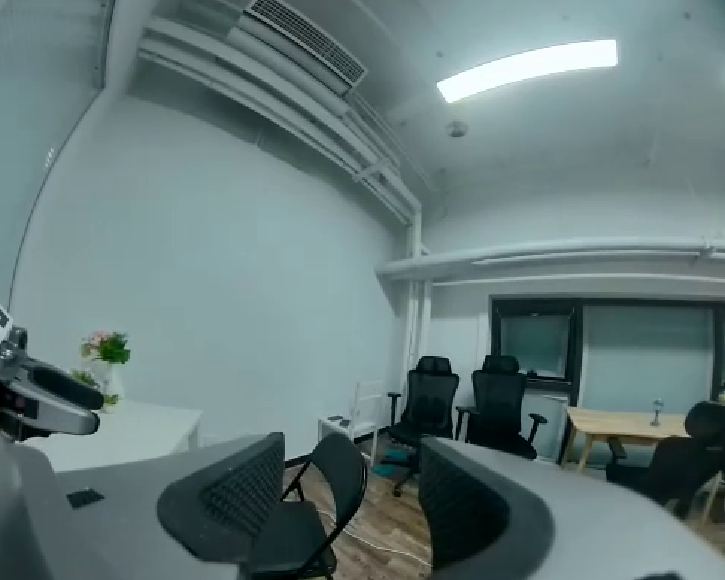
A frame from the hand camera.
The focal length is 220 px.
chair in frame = Yes
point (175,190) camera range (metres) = 1.16
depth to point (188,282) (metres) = 1.20
